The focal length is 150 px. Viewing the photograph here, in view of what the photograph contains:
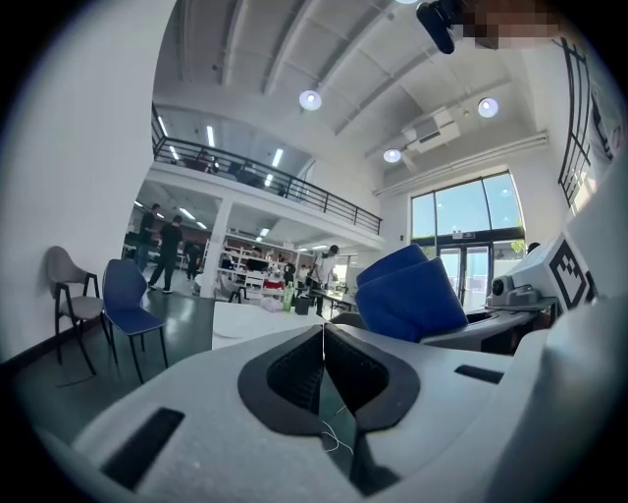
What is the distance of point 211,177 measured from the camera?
282.9 centimetres

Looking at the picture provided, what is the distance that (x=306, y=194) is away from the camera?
4.491 meters

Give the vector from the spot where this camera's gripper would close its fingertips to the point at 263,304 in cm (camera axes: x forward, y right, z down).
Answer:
(89.0, -40.8, 32.8)

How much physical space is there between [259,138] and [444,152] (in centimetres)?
648.0

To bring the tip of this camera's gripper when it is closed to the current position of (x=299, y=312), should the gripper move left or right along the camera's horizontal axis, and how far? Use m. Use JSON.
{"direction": "left", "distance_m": 0.146}

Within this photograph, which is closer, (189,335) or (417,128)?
(189,335)

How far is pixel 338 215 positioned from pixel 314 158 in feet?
7.388

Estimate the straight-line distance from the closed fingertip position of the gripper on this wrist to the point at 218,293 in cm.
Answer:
419.0

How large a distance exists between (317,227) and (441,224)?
3.983 metres

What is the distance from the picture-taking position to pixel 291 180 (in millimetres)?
4170

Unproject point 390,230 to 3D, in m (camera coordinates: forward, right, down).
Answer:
(5.460, 2.771, -0.815)

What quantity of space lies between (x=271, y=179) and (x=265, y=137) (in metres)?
2.176

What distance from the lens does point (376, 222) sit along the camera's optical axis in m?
5.866

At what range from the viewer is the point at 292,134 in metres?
4.079

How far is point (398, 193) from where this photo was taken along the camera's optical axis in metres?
5.389

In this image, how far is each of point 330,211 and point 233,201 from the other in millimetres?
2927

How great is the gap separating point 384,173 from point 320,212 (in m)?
4.225

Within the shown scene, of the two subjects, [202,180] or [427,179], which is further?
[427,179]

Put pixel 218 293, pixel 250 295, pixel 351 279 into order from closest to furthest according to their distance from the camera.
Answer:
pixel 250 295
pixel 218 293
pixel 351 279

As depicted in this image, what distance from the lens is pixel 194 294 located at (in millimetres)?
2828

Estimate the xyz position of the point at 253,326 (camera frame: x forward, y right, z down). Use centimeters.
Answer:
(65.8, -32.5, 37.6)

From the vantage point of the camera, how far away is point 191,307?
6.873 ft

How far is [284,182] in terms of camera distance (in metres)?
4.243

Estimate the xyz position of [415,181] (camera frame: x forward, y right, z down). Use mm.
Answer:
(4378, 3363, -2445)

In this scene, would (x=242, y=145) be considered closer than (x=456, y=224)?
No

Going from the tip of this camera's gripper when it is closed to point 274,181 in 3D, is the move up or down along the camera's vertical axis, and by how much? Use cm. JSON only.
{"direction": "up", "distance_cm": 212.0}

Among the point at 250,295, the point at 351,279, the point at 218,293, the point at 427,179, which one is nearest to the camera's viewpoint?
the point at 250,295
